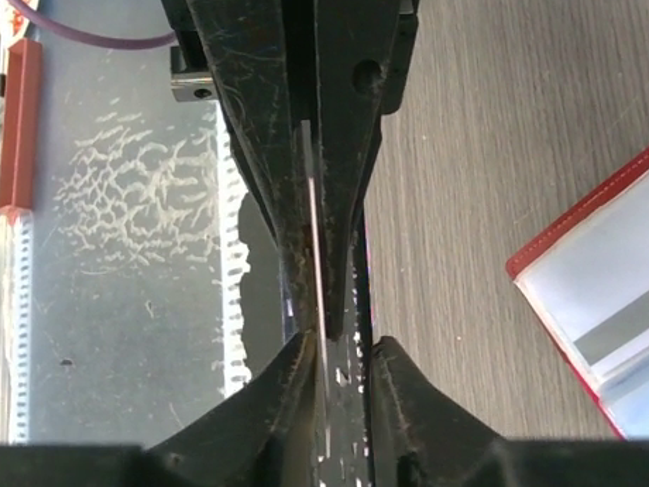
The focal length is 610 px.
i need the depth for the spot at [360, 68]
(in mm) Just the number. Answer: 147
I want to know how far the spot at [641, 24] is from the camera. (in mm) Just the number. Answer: 273
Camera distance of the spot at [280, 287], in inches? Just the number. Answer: 16.1
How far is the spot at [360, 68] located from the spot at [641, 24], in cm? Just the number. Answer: 19.3
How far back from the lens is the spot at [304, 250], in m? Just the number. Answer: 0.168
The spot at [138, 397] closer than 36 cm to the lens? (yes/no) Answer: no
